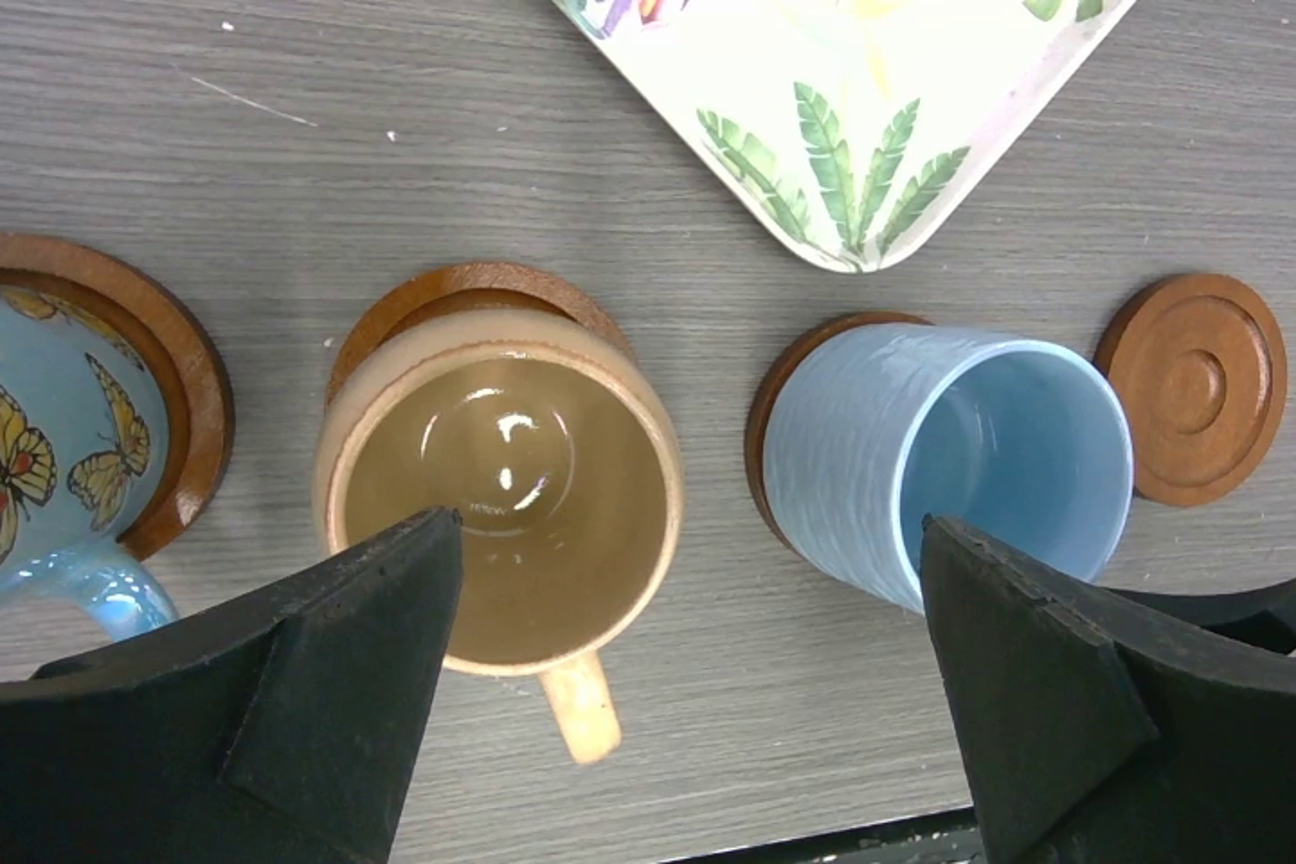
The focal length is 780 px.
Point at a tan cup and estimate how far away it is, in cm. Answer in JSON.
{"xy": [497, 422], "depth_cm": 26.8}
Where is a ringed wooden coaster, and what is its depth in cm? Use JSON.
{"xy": [1192, 346], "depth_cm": 35.9}
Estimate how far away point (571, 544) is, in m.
0.248
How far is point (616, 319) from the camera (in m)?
0.290
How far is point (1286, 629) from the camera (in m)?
0.193
